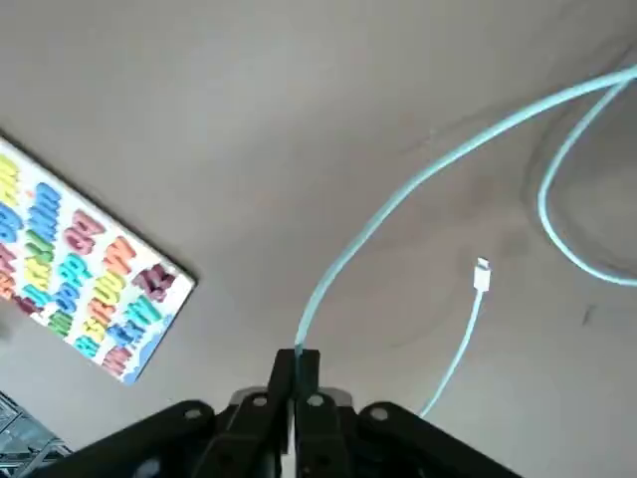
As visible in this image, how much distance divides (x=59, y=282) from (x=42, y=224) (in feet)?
0.301

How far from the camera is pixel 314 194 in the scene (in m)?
0.296

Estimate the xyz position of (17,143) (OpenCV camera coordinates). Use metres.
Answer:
(-0.293, -0.097, 0.370)

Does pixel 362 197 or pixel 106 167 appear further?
pixel 106 167

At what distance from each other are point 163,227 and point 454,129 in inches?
10.74

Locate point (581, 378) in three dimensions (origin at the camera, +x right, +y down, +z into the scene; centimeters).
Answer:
(21.2, 10.9, 31.0)

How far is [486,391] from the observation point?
353 millimetres

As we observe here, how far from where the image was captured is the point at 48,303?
1.706ft

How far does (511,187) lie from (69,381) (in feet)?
2.427

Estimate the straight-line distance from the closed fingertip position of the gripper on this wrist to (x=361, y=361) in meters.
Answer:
0.244

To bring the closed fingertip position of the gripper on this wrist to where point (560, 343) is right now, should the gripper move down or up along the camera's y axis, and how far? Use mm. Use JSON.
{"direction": "down", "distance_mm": 26}

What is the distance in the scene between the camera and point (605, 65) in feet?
0.647

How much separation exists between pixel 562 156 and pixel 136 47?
0.964 feet

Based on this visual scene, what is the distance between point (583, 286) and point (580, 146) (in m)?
0.103

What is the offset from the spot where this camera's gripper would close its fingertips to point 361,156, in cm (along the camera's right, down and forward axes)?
(3.7, -11.1, 11.1)

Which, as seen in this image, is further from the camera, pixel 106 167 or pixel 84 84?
pixel 106 167

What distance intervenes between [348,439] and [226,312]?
1.094ft

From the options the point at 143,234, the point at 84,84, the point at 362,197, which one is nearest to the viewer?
the point at 362,197

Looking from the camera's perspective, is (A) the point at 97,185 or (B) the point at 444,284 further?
(A) the point at 97,185

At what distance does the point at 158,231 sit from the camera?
1.227 feet

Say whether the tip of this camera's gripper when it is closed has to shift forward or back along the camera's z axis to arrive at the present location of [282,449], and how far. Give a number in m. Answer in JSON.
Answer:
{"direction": "back", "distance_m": 0.036}

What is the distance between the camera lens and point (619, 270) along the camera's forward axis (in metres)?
0.252

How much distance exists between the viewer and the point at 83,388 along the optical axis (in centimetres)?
65.3

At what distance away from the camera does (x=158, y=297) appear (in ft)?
1.393

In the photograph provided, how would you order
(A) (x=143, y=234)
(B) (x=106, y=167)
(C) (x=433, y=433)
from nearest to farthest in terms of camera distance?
(C) (x=433, y=433), (B) (x=106, y=167), (A) (x=143, y=234)

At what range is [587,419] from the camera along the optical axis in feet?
1.092

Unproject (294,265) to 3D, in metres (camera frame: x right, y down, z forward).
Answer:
(-0.023, 0.018, 0.342)
